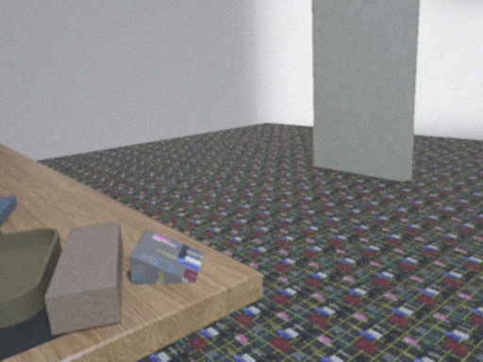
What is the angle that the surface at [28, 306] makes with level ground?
About 90°.
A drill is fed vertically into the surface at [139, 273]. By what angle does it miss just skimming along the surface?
About 0°.
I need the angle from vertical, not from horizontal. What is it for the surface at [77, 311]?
About 0°.
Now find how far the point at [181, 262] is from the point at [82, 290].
About 11 cm.
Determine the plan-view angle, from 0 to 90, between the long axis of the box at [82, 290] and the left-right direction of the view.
About 75°.
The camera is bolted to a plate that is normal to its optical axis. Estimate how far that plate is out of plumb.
About 15°.
